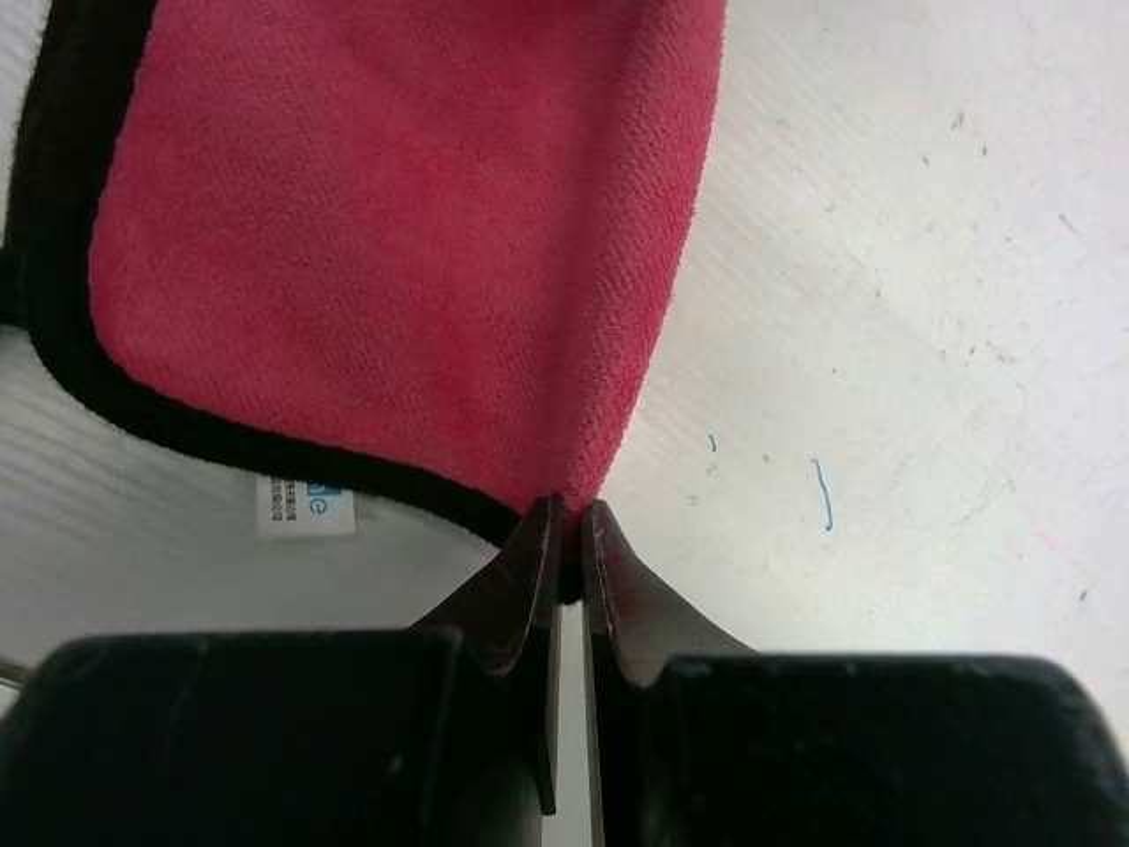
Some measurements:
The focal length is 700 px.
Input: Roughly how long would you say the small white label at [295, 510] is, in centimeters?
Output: Around 2.1 centimeters
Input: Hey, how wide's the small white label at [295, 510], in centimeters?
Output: Around 1.3 centimeters
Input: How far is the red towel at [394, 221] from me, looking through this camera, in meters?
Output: Around 0.161 meters
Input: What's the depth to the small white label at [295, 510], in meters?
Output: Around 0.165 meters
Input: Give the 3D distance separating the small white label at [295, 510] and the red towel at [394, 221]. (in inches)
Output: Around 2.8 inches
